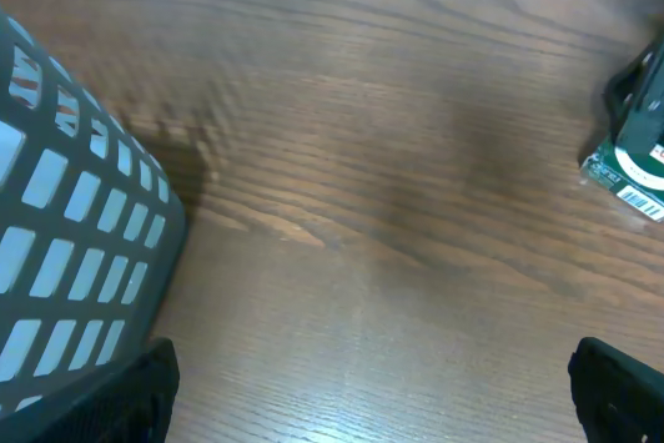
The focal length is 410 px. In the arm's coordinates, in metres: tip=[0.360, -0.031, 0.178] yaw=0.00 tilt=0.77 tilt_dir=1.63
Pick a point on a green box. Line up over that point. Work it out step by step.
Green box: pixel (639, 181)
Going straight down, the gripper lands at: (385, 355)
Gap right in the image ~ 0.171 m
Gap up in the image ~ 0.112 m
Image right, in the arm's axes = (cos(yaw), sin(yaw)) = (cos(0.00), sin(0.00)) = (1.000, 0.000)
Image up, in the arm's axes = (-sin(yaw), cos(yaw)) = (0.000, 1.000)
Move = gap right * image right + gap up * image up = 0.171 * (1.000, 0.000) + 0.112 * (0.000, 1.000) = (0.171, 0.112) m
Goal = tip + move = (0.360, -0.031) + (0.171, 0.112) = (0.531, 0.081) m
Length of the move = sqrt(0.171**2 + 0.112**2) = 0.204 m
Lined up before moving (within 0.02 m)? 0.204 >= 0.02, so no
